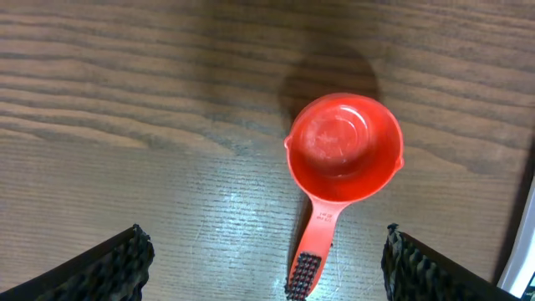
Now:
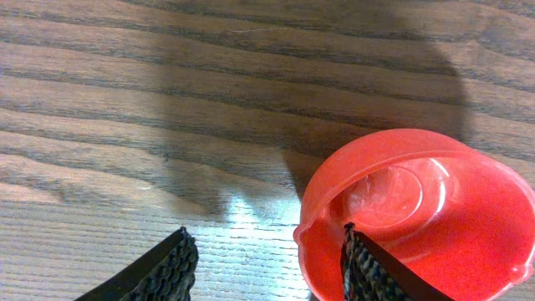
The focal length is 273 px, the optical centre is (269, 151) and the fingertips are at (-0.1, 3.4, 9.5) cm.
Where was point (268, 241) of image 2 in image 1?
[271, 173]
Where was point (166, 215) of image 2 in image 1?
[210, 156]
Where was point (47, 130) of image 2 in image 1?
[147, 103]
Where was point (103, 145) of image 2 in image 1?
[178, 112]
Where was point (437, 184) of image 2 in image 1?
[364, 127]
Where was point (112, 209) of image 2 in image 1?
[178, 152]
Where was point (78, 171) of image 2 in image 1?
[162, 128]
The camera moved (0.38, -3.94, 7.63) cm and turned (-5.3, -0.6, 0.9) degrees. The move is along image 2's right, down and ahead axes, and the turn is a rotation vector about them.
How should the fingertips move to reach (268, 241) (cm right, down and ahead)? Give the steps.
In image 1: (271, 173)
Lens distortion: small
With the camera's turn undone = (271, 173) rotated by (5.3, 0.6, -0.9) degrees = (274, 148)
Disparity in y = 148 − 241 = -93 px
Pixels from centre = 148 − 151 = -3 px
Depth = (focal length × move down − pixels from centre × move ahead) / disparity = (273 × (-3.94) − (-3) × 7.63) / (-93) = (-1075.62 − (-22.89)) / (-93) = -1052.73 / (-93) = 11.3 cm
Right of the camera = (x − centre x) × depth / focal length = (268 − 269) × 11.3 / 273 = 0.0 cm
Down from the camera = (y − centre y) × depth / focal length = (241 − 151) × 11.3 / 273 = 3.7 cm
Offset = (right, down, depth) − fingertips = (0.0, 3.7, 11.3) − (-0.1, 3.4, 9.5) = (0.1, 0.3, 1.8) cm
Between the fingers? no
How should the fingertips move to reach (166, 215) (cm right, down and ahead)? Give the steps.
In image 1: (210, 156)
Lens distortion: small
With the camera's turn undone = (210, 156) rotated by (5.3, 0.6, -0.9) degrees = (213, 132)
Disparity in y = 132 − 215 = -83 px
Pixels from centre = 132 − 151 = -19 px
Depth = (focal length × move down − pixels from centre × move ahead) / disparity = (273 × (-3.94) − (-19) × 7.63) / (-83) = (-1075.62 − (-144.97)) / (-83) = -930.65 / (-83) = 11.2 cm
Right of the camera = (x − centre x) × depth / focal length = (166 − 269) × 11.2 / 273 = -4.2 cm
Down from the camera = (y − centre y) × depth / focal length = (215 − 151) × 11.2 / 273 = 2.6 cm
Offset = (right, down, depth) − fingertips = (-4.2, 2.6, 11.2) − (-0.1, 3.4, 9.5) = (-4.1, -0.8, 1.7) cm
Between the fingers? no
